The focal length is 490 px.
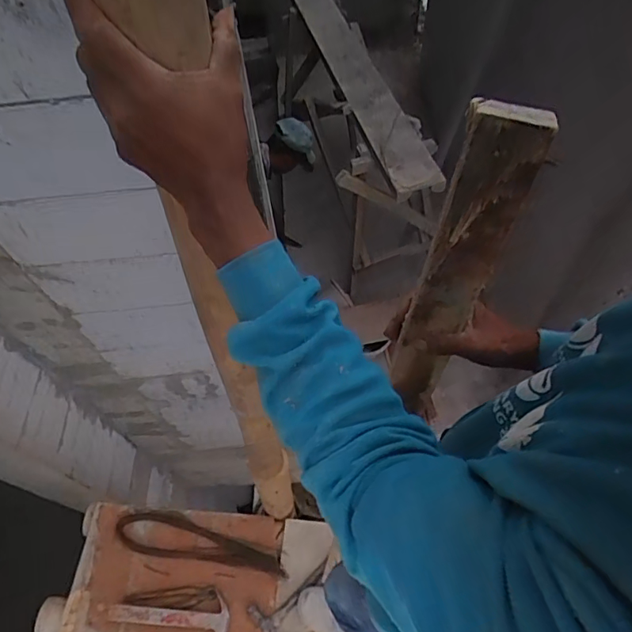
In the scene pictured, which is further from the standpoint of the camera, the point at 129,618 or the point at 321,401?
the point at 129,618

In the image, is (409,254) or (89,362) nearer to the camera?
(89,362)

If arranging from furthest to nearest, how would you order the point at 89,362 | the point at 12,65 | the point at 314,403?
1. the point at 89,362
2. the point at 12,65
3. the point at 314,403

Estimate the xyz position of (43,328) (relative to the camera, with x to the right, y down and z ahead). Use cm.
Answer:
(-74.2, 3.3, 133.9)

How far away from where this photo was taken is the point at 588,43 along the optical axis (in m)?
1.812

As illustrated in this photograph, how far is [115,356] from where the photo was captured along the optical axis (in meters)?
1.472

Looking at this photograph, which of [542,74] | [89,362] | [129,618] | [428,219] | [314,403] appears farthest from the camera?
[428,219]

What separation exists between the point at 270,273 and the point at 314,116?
7.562ft

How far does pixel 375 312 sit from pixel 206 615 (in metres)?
1.526

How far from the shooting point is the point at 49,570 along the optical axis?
5.337ft

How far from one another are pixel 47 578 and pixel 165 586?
697 millimetres

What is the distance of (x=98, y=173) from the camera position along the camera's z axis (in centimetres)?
91.1

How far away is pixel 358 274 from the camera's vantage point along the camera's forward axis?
233.2 centimetres

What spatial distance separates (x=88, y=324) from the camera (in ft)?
4.365

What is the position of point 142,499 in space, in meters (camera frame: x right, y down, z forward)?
(-0.772, 0.818, 2.191)

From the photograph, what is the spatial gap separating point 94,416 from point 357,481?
1675 millimetres

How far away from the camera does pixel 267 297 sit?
35.2 centimetres

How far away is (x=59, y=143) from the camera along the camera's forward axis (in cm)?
84.7

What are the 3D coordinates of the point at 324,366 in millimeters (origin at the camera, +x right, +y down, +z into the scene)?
(6, 34, 333)

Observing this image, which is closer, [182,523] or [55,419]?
[182,523]

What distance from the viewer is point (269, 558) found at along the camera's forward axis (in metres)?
1.248

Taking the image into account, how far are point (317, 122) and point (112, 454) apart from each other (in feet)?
5.919

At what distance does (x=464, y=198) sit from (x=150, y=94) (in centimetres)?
24.1
